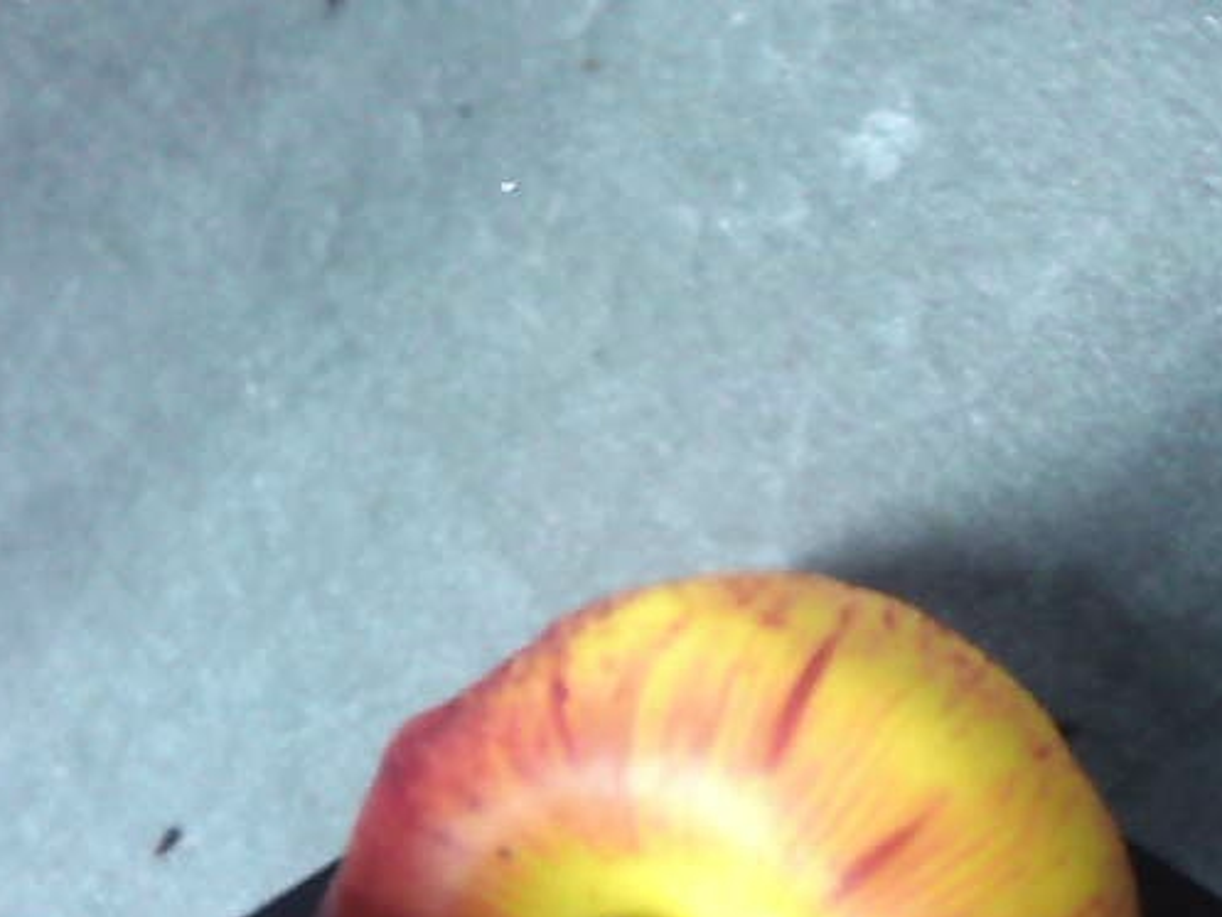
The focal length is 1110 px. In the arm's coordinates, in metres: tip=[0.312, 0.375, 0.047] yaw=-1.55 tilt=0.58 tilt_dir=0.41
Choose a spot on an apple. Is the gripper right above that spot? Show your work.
Apple: at (743, 910)
Where the gripper would land: (746, 852)
Offset right in the image ≈ 0.011 m
Offset up in the image ≈ 0.001 m
Image right, in the arm's axes = (cos(yaw), sin(yaw)) = (cos(-1.55), sin(-1.55)) = (0.021, -1.000)
Image up, in the arm's axes = (-sin(yaw), cos(yaw)) = (1.000, 0.021)
Move = offset right × image right + offset up × image up = 0.011 × (0.021, -1.000) + 0.001 × (1.000, 0.021) = (0.001, -0.011) m
Target = tip + move = (0.312, 0.375) + (0.001, -0.011) = (0.313, 0.364) m
Distance to move = √(0.001² + (-0.011)²) = 0.011 m
Lined up (within 0.02 m)? 0.011 < 0.02, so yes
